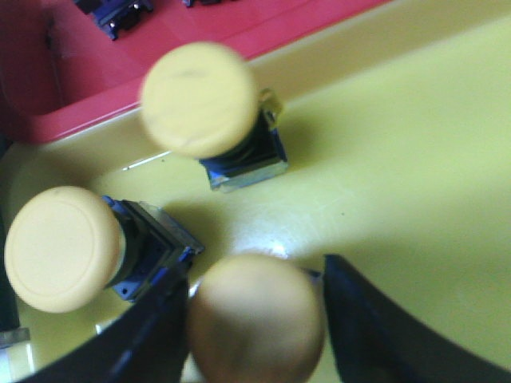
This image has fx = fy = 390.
> whats the distance gripper tips -> the yellow tray near [415, 175]
A rough figure will do.
approx. 10 cm
> Is the yellow button near [255, 317] less than 4 cm from where the fingers end?
yep
